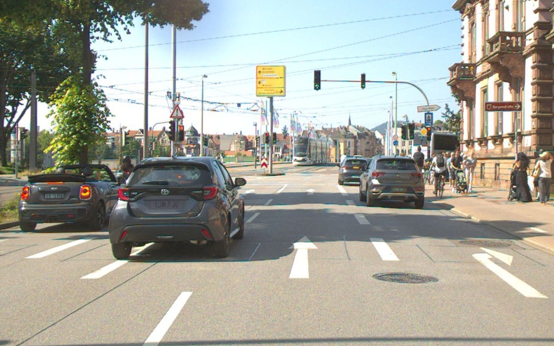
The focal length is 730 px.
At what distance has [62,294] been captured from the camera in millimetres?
7974

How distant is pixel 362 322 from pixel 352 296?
1280mm

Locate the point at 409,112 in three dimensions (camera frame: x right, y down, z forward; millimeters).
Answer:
(7960, -3502, 43749)

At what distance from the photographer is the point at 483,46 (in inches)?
1492

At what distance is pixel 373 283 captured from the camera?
870cm

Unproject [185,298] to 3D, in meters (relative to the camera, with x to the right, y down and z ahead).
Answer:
(-0.95, 1.26, 7.83)

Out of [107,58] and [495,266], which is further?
[107,58]

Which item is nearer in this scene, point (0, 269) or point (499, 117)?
point (0, 269)

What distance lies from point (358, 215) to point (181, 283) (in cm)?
1057

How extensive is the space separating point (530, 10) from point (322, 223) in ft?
58.1

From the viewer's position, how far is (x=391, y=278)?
9068 mm

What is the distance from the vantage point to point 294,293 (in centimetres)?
809

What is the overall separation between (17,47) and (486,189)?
3765cm

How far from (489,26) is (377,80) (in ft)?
29.4

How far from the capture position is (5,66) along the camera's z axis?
56.6 metres

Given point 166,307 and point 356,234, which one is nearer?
point 166,307

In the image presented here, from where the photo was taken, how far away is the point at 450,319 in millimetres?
6739

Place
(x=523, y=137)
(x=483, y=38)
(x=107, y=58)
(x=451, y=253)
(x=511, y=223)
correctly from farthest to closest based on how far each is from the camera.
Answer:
1. (x=483, y=38)
2. (x=523, y=137)
3. (x=107, y=58)
4. (x=511, y=223)
5. (x=451, y=253)

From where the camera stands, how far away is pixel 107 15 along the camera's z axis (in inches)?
1028

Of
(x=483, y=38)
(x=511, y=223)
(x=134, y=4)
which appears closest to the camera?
(x=511, y=223)

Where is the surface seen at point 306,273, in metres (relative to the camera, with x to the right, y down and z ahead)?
(0.39, 1.23, 9.50)

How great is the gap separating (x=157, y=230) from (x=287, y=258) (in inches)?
77.7

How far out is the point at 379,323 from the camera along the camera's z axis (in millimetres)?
6585
